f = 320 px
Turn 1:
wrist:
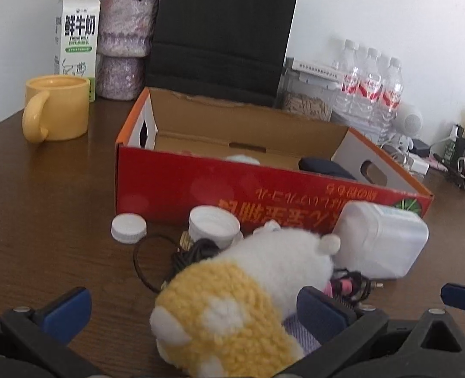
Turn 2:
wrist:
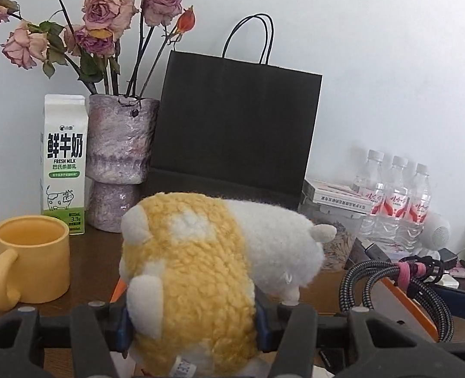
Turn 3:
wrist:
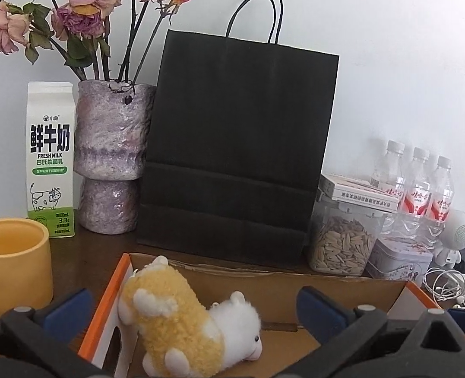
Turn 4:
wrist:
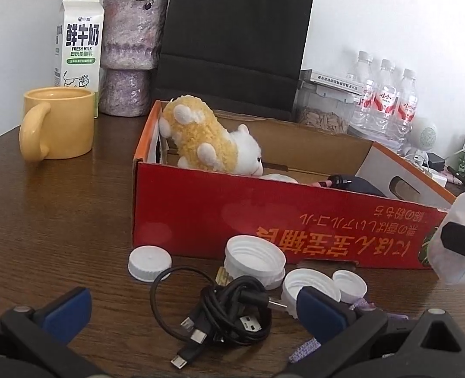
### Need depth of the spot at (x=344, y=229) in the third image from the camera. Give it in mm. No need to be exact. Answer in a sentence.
The scene depth at the spot at (x=344, y=229) in the third image is 473 mm.

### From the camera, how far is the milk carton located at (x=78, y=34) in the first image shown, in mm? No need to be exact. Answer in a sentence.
The camera sees the milk carton located at (x=78, y=34) in the first image shown at a depth of 495 mm.

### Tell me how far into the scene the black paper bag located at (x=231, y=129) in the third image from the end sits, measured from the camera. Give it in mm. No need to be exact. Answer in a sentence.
The black paper bag located at (x=231, y=129) in the third image from the end is at a depth of 515 mm.

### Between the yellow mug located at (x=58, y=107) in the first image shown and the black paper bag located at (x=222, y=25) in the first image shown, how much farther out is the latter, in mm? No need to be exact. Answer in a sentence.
The camera's distance to the black paper bag located at (x=222, y=25) in the first image shown is greater than its distance to the yellow mug located at (x=58, y=107) in the first image shown by 190 mm.

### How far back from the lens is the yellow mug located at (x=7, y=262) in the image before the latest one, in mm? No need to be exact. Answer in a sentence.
The yellow mug located at (x=7, y=262) in the image before the latest one has a depth from the camera of 230 mm.

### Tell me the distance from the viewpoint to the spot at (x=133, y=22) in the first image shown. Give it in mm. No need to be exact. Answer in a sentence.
Along the camera's viewing axis, the spot at (x=133, y=22) in the first image shown is 536 mm out.

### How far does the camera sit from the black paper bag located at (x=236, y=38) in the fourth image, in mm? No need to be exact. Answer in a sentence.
From where the picture was taken, the black paper bag located at (x=236, y=38) in the fourth image is about 537 mm away.

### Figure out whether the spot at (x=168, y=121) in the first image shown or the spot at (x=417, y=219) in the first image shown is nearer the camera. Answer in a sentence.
In the comparison between the spot at (x=417, y=219) in the first image shown and the spot at (x=168, y=121) in the first image shown, the closer to the camera is the spot at (x=417, y=219) in the first image shown.

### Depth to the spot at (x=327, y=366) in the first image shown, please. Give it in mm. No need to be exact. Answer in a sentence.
The photo places the spot at (x=327, y=366) in the first image shown at a depth of 65 mm.

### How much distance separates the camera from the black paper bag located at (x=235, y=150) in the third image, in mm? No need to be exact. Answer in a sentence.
The estimated depth of the black paper bag located at (x=235, y=150) in the third image from the camera is 458 mm.

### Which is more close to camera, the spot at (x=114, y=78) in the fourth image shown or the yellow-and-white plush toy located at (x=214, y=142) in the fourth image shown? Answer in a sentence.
Of the spot at (x=114, y=78) in the fourth image shown and the yellow-and-white plush toy located at (x=214, y=142) in the fourth image shown, the camera is closer to the yellow-and-white plush toy located at (x=214, y=142) in the fourth image shown.

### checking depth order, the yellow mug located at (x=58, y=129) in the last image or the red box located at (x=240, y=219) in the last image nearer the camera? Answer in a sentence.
Of the yellow mug located at (x=58, y=129) in the last image and the red box located at (x=240, y=219) in the last image, the camera is closer to the red box.

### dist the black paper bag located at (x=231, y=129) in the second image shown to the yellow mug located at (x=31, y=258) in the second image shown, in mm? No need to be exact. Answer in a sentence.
The distance of the black paper bag located at (x=231, y=129) in the second image shown from the yellow mug located at (x=31, y=258) in the second image shown is about 353 mm.

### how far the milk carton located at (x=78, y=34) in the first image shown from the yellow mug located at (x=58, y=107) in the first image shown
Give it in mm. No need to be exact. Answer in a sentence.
The distance separating the milk carton located at (x=78, y=34) in the first image shown and the yellow mug located at (x=58, y=107) in the first image shown is roughly 225 mm.

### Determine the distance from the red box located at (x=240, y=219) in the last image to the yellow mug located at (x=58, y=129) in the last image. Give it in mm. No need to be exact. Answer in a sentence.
The actual distance between the red box located at (x=240, y=219) in the last image and the yellow mug located at (x=58, y=129) in the last image is close to 251 mm.

